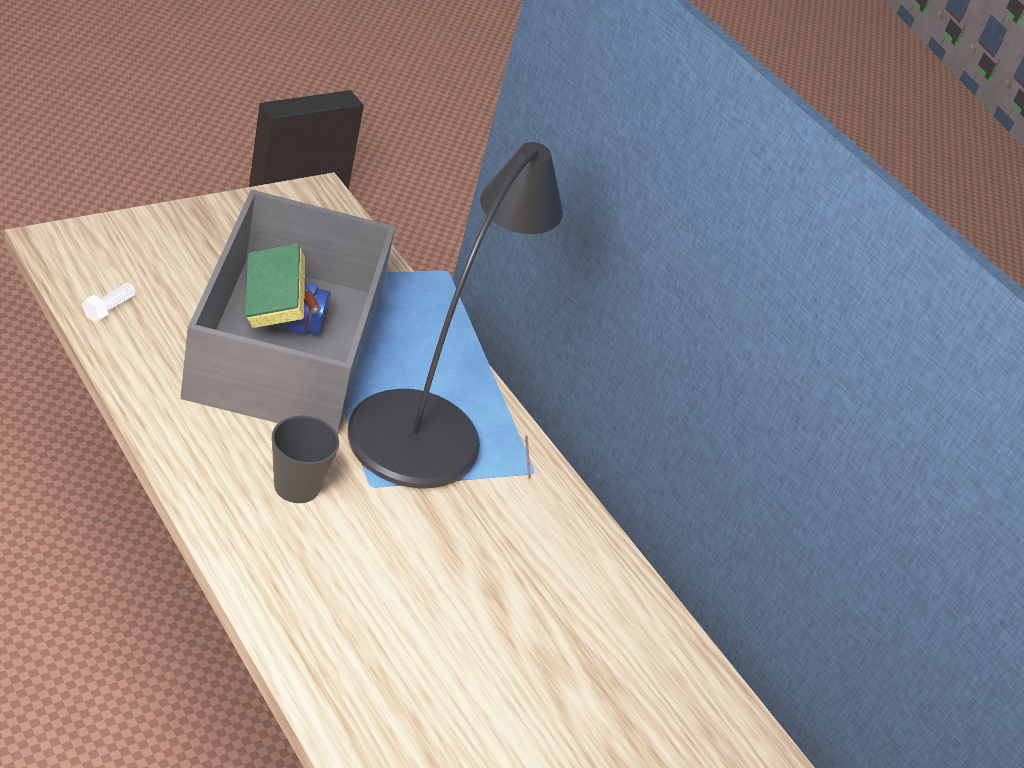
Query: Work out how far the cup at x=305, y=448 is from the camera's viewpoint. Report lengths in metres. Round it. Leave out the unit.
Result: 1.8
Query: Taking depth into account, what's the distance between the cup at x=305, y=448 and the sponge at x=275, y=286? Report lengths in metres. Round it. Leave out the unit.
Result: 0.2
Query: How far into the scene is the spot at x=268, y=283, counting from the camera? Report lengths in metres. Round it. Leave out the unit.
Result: 1.9
